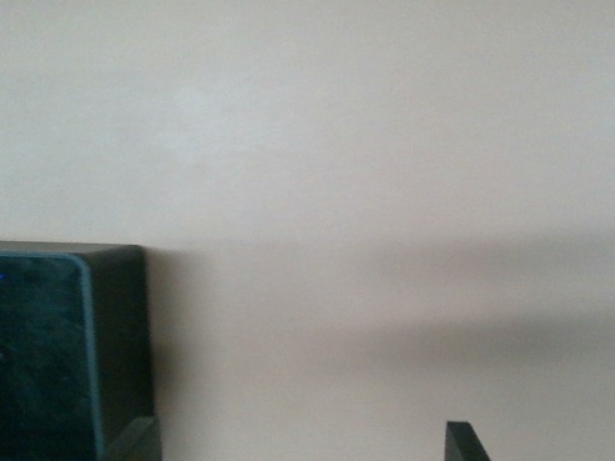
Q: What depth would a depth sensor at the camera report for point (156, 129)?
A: 42.7 cm.
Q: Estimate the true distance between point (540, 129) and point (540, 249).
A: 9.7 cm.
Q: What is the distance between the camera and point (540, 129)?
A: 37.7 cm.
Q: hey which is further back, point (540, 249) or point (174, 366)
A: Point (174, 366).
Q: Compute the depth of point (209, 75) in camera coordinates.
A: 41.5 cm.
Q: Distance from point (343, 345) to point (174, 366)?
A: 15.8 cm.
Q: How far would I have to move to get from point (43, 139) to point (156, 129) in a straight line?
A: 10.6 cm.
